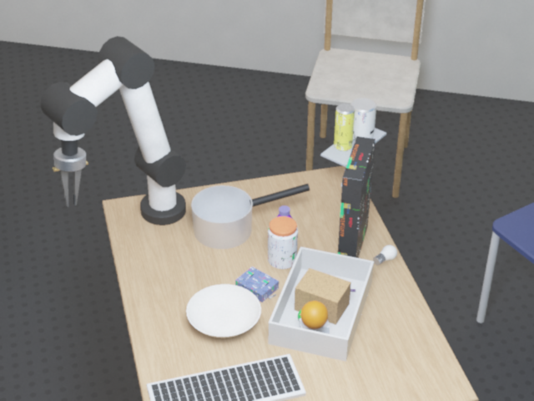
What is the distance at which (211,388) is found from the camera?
244.7 cm

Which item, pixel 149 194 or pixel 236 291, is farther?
pixel 149 194

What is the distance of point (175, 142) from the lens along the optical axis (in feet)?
15.60

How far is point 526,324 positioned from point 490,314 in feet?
0.45

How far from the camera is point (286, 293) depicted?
8.749 feet

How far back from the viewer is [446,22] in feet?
16.05

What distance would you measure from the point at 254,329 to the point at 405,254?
5.363 ft

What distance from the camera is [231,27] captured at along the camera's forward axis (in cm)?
515.1

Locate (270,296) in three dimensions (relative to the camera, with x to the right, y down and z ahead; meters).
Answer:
(0.010, 0.252, 2.723)

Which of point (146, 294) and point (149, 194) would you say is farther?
point (149, 194)

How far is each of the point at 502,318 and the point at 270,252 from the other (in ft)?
4.64

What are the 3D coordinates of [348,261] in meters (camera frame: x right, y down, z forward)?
(0.216, 0.163, 2.741)

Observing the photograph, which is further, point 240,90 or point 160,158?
point 240,90

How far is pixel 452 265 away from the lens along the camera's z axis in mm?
4095

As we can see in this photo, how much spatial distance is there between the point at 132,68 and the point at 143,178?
1974 millimetres

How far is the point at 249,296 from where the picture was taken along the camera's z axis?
105.36 inches

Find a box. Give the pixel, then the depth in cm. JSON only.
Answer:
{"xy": [355, 197], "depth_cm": 265.5}

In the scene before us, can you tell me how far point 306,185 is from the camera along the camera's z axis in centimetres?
289.9
